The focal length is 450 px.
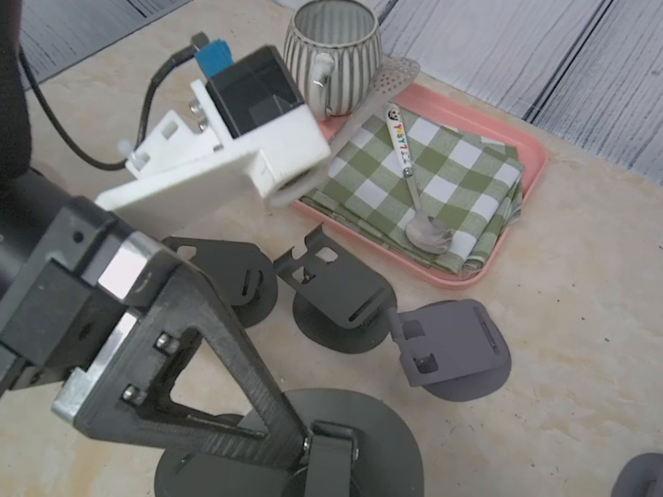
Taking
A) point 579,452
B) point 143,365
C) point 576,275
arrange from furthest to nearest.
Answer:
1. point 576,275
2. point 579,452
3. point 143,365

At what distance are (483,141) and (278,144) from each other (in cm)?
36.5

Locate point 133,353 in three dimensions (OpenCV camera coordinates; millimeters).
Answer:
(-68, 34, 149)

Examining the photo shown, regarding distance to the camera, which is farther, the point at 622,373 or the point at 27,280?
the point at 622,373

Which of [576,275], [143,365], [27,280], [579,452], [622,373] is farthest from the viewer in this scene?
[576,275]

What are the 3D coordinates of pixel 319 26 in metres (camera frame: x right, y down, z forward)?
(-0.014, -0.207, 0.504)

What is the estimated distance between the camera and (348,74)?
1.479 feet

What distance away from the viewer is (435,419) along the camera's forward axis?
30.9 centimetres

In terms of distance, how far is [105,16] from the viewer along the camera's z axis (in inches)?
24.50

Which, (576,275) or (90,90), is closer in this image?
(576,275)

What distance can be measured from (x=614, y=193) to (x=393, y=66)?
9.78 inches

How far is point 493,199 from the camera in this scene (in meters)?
0.423

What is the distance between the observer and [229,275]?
353mm

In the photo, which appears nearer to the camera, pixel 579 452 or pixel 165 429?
pixel 165 429

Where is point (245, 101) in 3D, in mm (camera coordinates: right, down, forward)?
(-32, -48, 173)

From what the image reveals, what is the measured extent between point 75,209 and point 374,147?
34.9 centimetres

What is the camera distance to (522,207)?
0.446 meters

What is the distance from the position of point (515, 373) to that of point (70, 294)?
0.309 metres

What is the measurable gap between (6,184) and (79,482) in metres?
0.200

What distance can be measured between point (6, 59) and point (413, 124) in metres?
0.388

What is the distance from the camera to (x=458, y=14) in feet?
1.820

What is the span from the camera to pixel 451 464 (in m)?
0.290

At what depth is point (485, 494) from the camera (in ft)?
0.917
